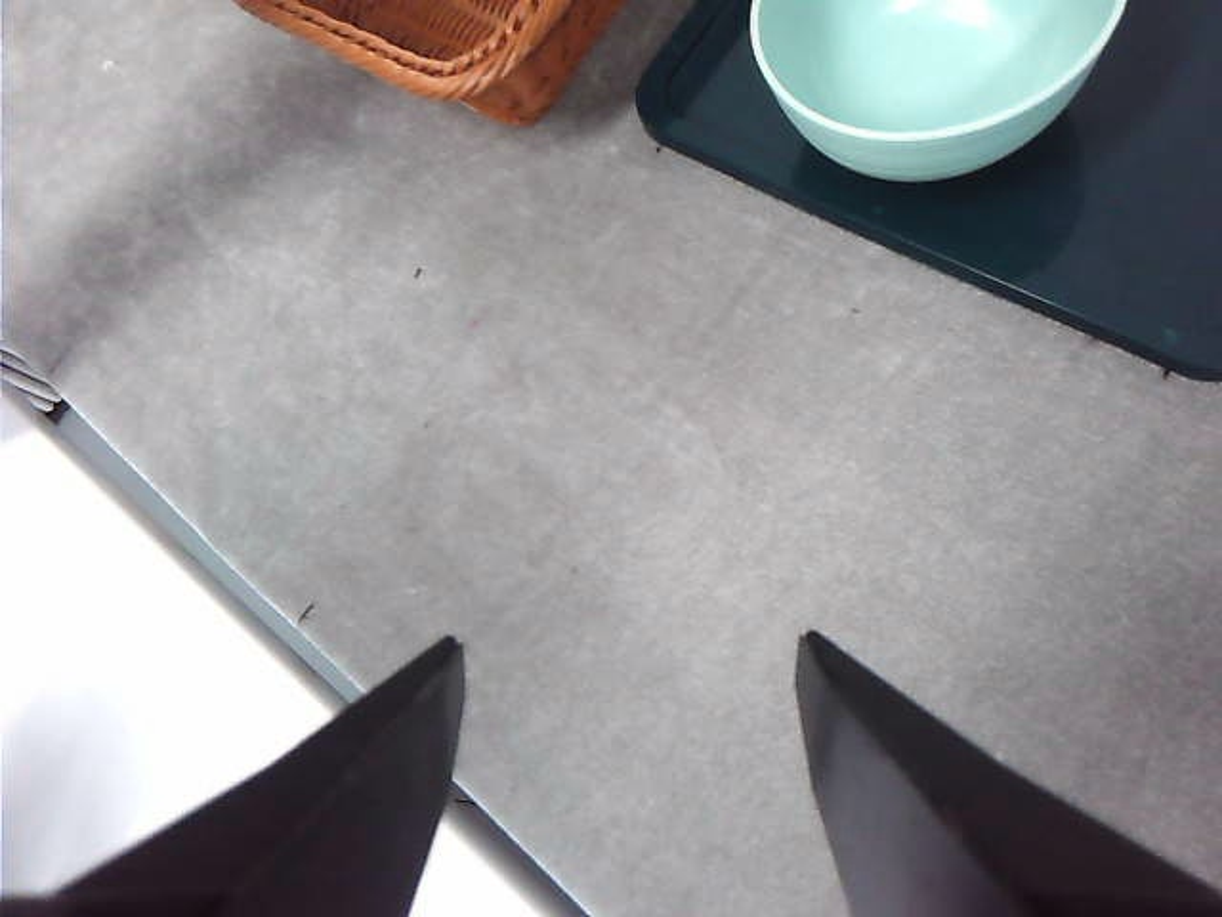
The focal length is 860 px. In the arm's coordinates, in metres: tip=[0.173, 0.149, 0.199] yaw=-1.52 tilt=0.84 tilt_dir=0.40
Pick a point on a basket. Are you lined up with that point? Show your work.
Basket: at (493, 56)
Going straight down, the gripper lands at: (819, 757)
Offset right in the image ≈ -0.094 m
Offset up in the image ≈ 0.255 m
Image right, in the arm's axes = (cos(yaw), sin(yaw)) = (cos(-1.52), sin(-1.52)) = (0.051, -0.999)
Image up, in the arm's axes = (-sin(yaw), cos(yaw)) = (0.999, 0.051)
Move = offset right * image right + offset up * image up = -0.094 * (0.051, -0.999) + 0.255 * (0.999, 0.051) = (0.250, 0.107) m
Target = tip + move = (0.173, 0.149) + (0.250, 0.107) = (0.423, 0.256) m
Length of the move = sqrt(0.250^2 + 0.107^2) = 0.272 m
Lined up (within 0.02 m)? 0.272 >= 0.02, so no
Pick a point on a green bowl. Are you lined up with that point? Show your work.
Green bowl: at (913, 90)
Going straight down, the gripper lands at: (819, 757)
Offset right in the image ≈ 0.057 m
Offset up in the image ≈ 0.244 m
Image right, in the arm's axes = (cos(yaw), sin(yaw)) = (cos(-1.52), sin(-1.52)) = (0.051, -0.999)
Image up, in the arm's axes = (-sin(yaw), cos(yaw)) = (0.999, 0.051)
Move = offset right * image right + offset up * image up = 0.057 * (0.051, -0.999) + 0.244 * (0.999, 0.051) = (0.247, -0.044) m
Target = tip + move = (0.173, 0.149) + (0.247, -0.044) = (0.420, 0.105) m
Length of the move = sqrt(0.247^2 + (-0.044)^2) = 0.251 m
Lined up (within 0.02 m)? 0.251 >= 0.02, so no
